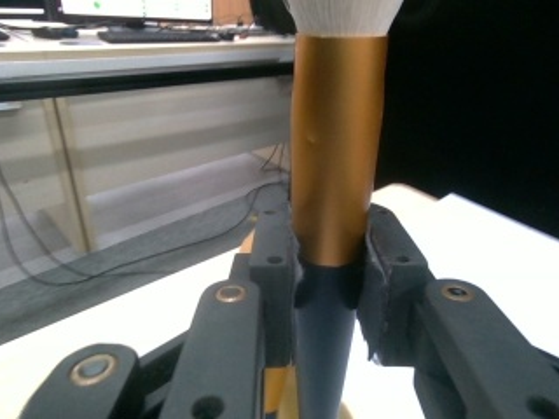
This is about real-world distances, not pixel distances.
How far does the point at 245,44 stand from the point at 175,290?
1310mm

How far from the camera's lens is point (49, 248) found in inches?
53.56

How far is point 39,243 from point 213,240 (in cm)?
62.8

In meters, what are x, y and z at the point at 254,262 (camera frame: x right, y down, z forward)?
(-0.005, 0.011, 0.075)

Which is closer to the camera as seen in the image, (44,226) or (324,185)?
(324,185)

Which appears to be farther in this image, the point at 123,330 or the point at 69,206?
the point at 69,206

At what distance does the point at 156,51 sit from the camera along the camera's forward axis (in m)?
1.272

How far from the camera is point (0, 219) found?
1.167 meters

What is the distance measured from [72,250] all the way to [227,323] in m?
1.581

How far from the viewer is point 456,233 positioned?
1.721ft

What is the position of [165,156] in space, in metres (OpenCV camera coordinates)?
(-0.453, -0.211, 1.510)

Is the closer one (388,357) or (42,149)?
(388,357)

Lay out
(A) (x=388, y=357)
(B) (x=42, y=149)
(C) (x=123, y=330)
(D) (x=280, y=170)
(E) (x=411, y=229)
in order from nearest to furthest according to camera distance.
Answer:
(A) (x=388, y=357)
(C) (x=123, y=330)
(E) (x=411, y=229)
(B) (x=42, y=149)
(D) (x=280, y=170)

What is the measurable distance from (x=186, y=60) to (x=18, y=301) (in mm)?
966

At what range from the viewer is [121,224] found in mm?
1581

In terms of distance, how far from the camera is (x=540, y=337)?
1.202ft

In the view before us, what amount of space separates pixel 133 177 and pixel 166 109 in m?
0.287

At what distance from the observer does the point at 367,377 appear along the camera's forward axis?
0.315m

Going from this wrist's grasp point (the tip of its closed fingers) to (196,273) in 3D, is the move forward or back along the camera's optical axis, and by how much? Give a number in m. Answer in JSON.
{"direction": "forward", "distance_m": 0.329}

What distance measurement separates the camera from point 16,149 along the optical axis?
112.5cm

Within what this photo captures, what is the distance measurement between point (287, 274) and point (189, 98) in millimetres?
1513

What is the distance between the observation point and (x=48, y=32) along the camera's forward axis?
1258 mm

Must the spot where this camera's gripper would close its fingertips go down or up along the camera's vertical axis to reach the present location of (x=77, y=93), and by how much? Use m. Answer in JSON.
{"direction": "up", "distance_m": 0.259}

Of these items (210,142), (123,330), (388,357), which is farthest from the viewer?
(210,142)

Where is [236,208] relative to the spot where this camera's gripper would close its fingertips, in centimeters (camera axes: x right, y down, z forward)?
(-21.9, -1.1, 173.3)

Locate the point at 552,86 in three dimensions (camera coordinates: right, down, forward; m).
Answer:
(0.532, -0.240, 0.720)

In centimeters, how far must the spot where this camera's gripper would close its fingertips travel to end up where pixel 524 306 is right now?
39.9
